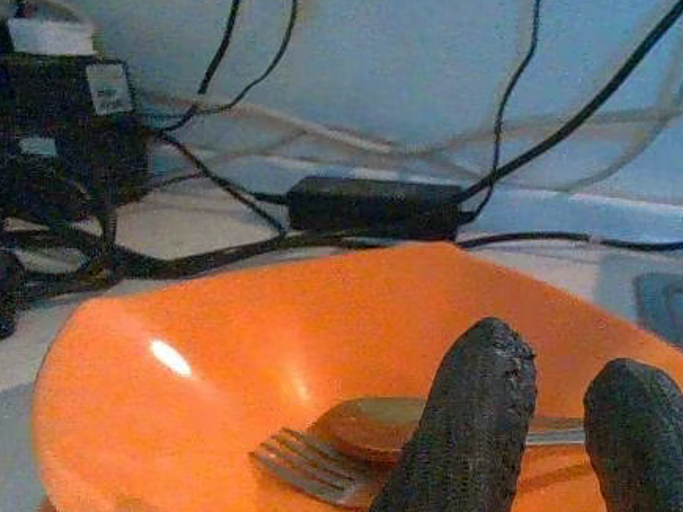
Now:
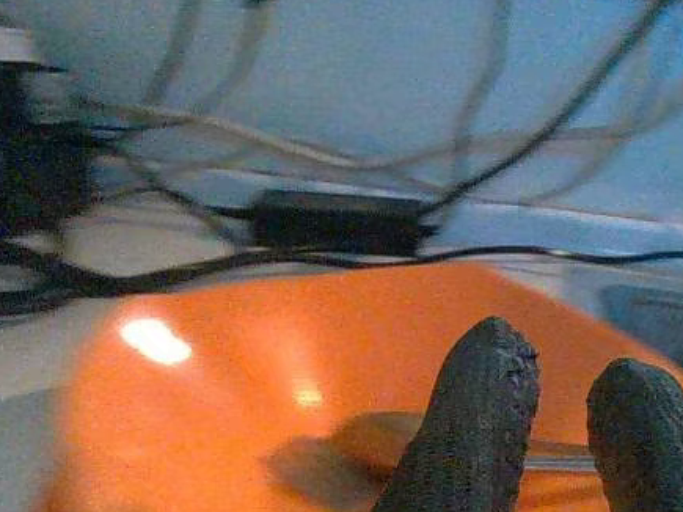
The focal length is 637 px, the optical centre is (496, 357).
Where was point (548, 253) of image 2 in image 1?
[586, 240]
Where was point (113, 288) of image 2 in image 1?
[156, 269]
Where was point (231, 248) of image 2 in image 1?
[269, 232]
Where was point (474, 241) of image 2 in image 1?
[512, 226]
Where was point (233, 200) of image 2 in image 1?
[278, 186]
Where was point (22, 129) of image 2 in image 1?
[82, 120]
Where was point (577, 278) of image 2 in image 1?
[612, 265]
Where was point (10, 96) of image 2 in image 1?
[72, 88]
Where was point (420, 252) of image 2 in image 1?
[456, 237]
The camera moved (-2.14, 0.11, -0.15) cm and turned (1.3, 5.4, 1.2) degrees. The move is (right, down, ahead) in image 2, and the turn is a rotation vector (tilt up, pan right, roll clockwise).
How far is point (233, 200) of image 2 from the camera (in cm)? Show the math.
In image 1: (278, 186)
Lens distortion: small
With the camera's turn undone = (278, 186) rotated by (-1.3, -5.4, -1.2) degrees = (206, 201)
Shift in x = 206 - 233 = -27 px
Pixels from centre = 206 - 496 = -290 px
Depth = (focal length * move right - pixels from centre * move ahead) / shift = (637 * (-2.14) - (-290) * (-0.15)) / (-27) = (-1363.18 - 43.5) / (-27) = -1406.68 / (-27) = 52.1 cm
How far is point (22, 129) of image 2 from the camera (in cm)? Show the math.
In image 1: (82, 120)
Lens distortion: small
With the camera's turn undone = (82, 120) rotated by (-1.3, -5.4, -1.2) degrees = (-10, 130)
Shift in x = -10 - 22 = -32 px
Pixels from centre = -10 - 496 = -506 px
Depth = (focal length * move right - pixels from centre * move ahead) / shift = (637 * (-2.14) - (-506) * (-0.15)) / (-32) = (-1363.18 - 75.9) / (-32) = -1439.08 / (-32) = 45.0 cm
